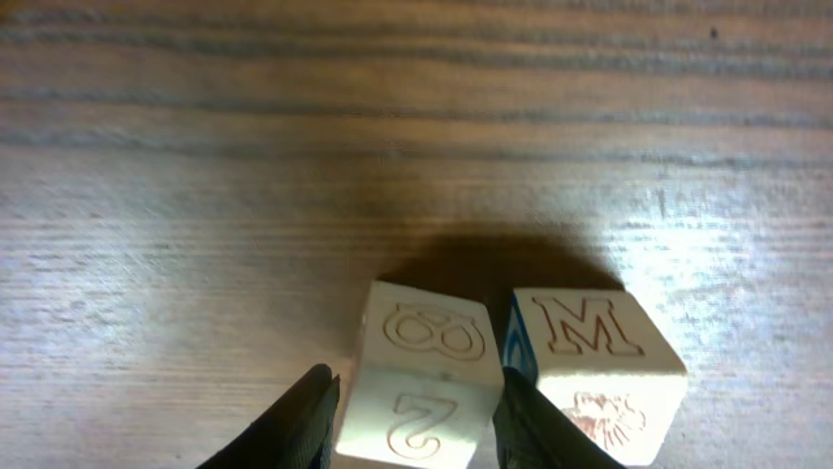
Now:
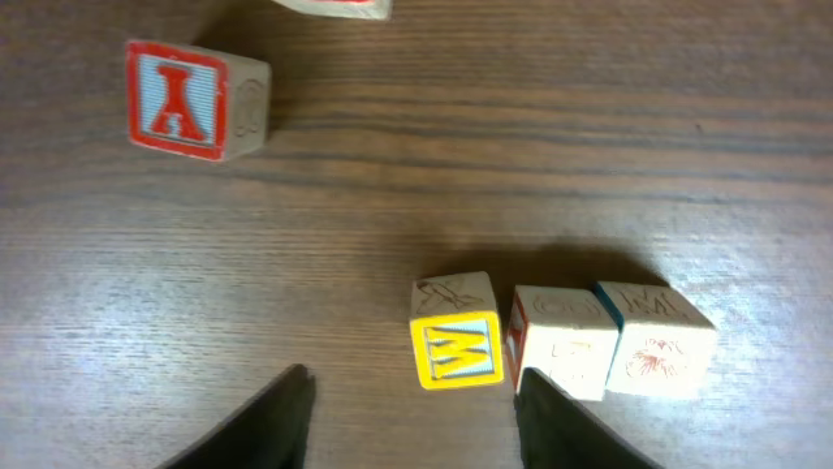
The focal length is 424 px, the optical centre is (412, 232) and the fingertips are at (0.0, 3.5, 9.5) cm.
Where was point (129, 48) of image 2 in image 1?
out of view
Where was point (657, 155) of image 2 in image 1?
[641, 87]
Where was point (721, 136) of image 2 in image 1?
[750, 50]
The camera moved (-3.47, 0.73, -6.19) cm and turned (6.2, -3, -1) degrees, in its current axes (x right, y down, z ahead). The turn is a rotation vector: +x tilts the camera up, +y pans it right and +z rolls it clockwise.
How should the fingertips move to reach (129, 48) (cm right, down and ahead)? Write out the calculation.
Match in image 1: out of view, so can't triangulate
Estimated depth ≈ 12.0 cm
Right of the camera = (x - centre x) · depth / focal length = (129 - 412) · 12.0 / 424 = -8.0 cm
Down from the camera = (y - centre y) · depth / focal length = (48 - 232) · 12.0 / 424 = -5.2 cm
Offset = (right, down, depth) - fingertips = (-8.0, -5.2, 12.0) - (0.0, 3.5, 9.5) = (-8.0, -8.7, 2.5) cm
Would closing now pinch that exact spot? no
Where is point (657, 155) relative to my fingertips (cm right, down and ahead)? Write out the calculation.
Match in image 1: (641, 87)
Lens distortion: small
Without the rotation = (641, 87) rotated by (-6.2, 3, 1) degrees = (665, 137)
Disparity in y = 137 - 155 = -18 px
Pixels from centre = 137 - 232 = -95 px
Depth = (focal length · move down - pixels from centre · move ahead) / disparity = (424 · 0.73 - (-95) · (-6.19)) / (-18) = (309.52 - 588.05) / (-18) = -278.53 / (-18) = 15.5 cm
Right of the camera = (x - centre x) · depth / focal length = (657 - 412) · 15.5 / 424 = 9.0 cm
Down from the camera = (y - centre y) · depth / focal length = (155 - 232) · 15.5 / 424 = -2.8 cm
Offset = (right, down, depth) - fingertips = (9.0, -2.8, 15.5) - (0.0, 3.5, 9.5) = (9.0, -6.3, 6.0) cm
Would closing now pinch that exact spot? no
